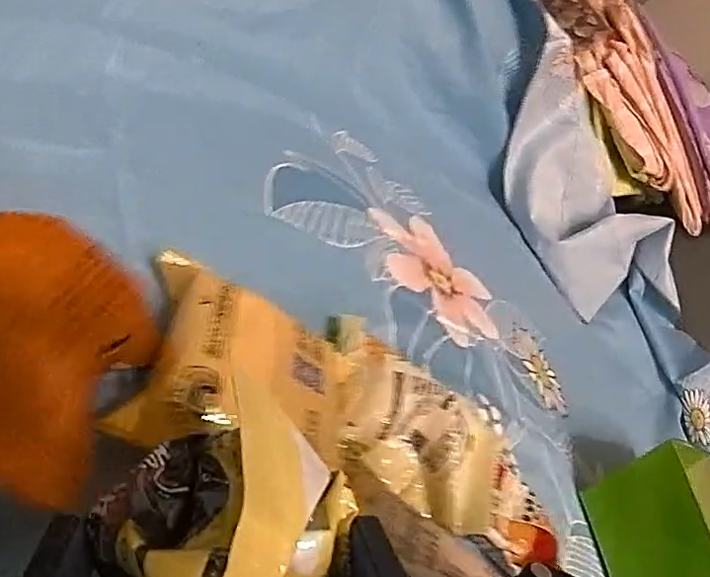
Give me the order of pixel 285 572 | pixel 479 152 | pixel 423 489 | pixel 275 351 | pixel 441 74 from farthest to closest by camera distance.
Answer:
pixel 479 152 > pixel 441 74 > pixel 423 489 > pixel 275 351 > pixel 285 572

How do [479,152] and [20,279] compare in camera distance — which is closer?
[20,279]

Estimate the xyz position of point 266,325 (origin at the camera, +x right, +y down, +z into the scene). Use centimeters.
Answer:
(-2.9, 1.2, 19.8)

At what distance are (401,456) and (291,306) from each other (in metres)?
0.08

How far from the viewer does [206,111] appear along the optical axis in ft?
1.05

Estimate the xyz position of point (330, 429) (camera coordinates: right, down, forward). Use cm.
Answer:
(-0.8, 4.6, 19.5)

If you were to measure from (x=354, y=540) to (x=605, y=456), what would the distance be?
0.39 m

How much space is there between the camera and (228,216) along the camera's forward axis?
27.4cm

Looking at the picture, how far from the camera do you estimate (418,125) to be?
1.806 ft

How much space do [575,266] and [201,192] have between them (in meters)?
0.47

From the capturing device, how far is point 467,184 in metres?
0.58

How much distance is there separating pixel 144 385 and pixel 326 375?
0.07m

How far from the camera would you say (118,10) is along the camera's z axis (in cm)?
32.1

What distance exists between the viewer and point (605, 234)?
0.64m

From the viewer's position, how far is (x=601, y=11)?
69.1 cm

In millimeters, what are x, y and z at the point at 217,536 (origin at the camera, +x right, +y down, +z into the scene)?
(-23, 42, 95)

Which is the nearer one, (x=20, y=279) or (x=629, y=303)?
(x=20, y=279)

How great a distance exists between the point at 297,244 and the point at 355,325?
6.1cm

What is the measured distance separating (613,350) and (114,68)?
609mm

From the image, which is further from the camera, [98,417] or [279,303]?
[279,303]

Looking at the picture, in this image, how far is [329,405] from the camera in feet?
0.66

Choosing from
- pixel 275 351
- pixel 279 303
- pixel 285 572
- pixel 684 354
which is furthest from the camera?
pixel 684 354

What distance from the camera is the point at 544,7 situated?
1.971ft
